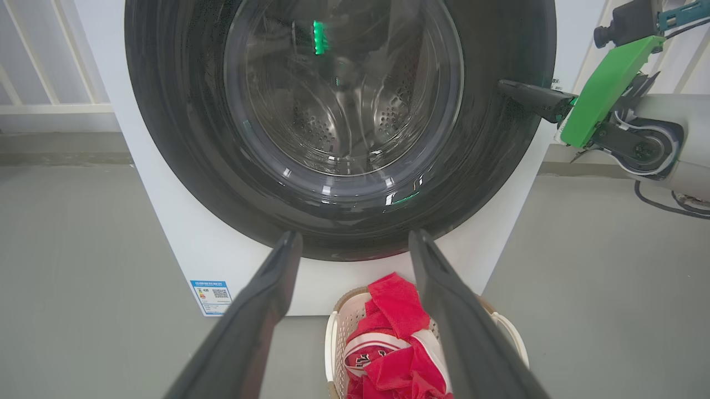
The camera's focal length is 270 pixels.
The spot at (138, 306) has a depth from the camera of 63.5 centimeters.
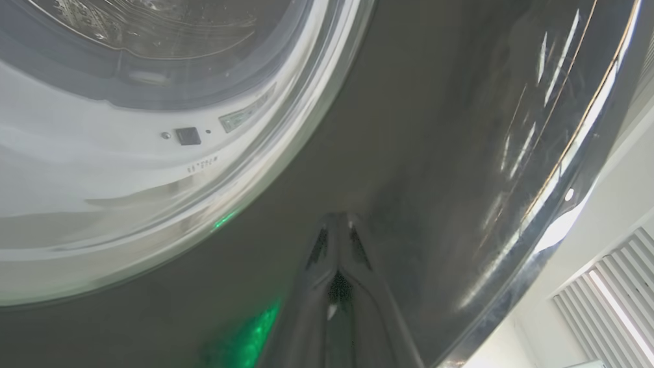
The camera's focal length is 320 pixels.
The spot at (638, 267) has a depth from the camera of 170.5 centimeters.
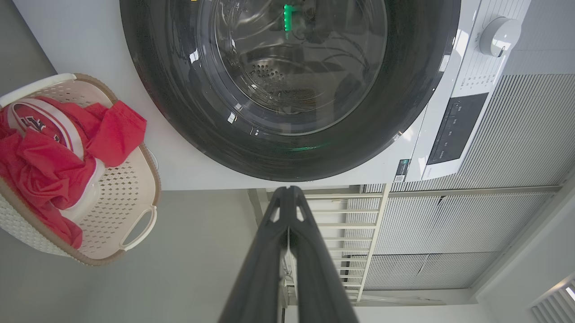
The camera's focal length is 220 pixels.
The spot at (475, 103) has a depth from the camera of 41.9 centimeters.
